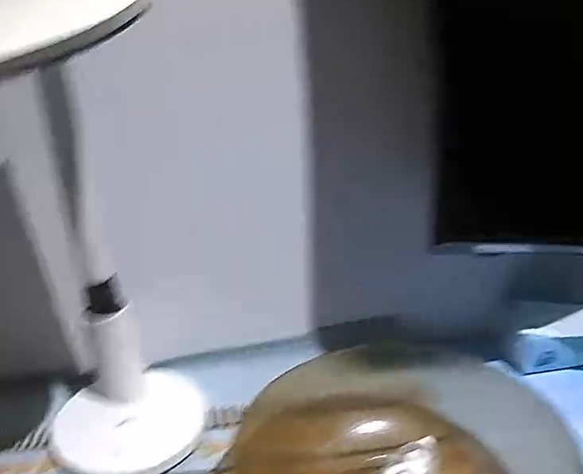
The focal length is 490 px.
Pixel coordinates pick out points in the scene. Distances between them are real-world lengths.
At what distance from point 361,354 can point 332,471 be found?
0.348ft

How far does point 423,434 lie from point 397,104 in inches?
12.55

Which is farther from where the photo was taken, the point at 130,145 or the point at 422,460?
the point at 130,145

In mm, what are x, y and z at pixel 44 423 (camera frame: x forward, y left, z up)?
(441, 259, -186)

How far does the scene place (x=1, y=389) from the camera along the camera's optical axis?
0.487 metres

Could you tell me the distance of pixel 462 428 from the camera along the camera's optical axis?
0.412 metres

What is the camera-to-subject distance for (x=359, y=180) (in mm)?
502

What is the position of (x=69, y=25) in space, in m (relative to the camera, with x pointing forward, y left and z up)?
(0.224, 0.106, 0.119)

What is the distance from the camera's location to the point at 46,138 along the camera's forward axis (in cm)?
43.1

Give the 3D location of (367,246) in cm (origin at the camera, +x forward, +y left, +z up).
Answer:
(52.6, -8.1, -0.7)

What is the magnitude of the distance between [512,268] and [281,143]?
314 millimetres

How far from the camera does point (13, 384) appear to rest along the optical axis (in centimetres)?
49.4

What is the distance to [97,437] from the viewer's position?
0.398 metres

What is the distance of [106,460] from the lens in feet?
1.215

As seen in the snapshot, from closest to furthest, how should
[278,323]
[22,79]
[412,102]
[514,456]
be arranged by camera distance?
[514,456] < [22,79] < [412,102] < [278,323]

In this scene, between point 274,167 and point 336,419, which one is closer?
point 336,419

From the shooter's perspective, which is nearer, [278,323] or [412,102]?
[412,102]

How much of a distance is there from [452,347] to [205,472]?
34.0 cm

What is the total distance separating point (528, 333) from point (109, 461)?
18.06 inches

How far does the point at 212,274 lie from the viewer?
19.93 inches

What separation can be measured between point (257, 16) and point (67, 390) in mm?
446

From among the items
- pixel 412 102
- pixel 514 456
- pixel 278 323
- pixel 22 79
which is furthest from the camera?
pixel 278 323

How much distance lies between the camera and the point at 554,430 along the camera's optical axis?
334 millimetres
